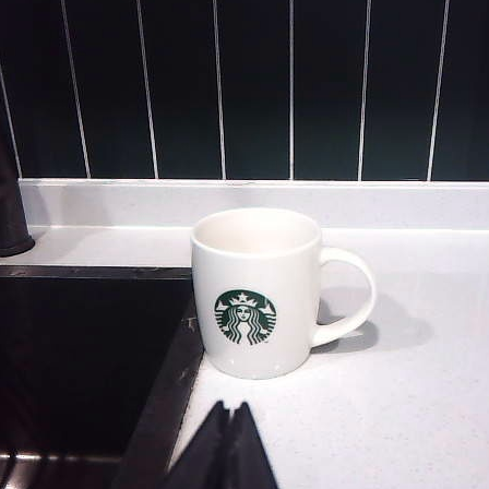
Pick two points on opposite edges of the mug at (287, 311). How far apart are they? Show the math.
Real span ≈ 10.8 cm
Opposite edges: (274, 209), (295, 369)
Span in the image = √((295 − 274)² + (369 − 209)²) = 161 px
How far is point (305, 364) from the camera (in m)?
0.338
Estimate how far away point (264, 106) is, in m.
0.536
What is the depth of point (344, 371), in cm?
33.2
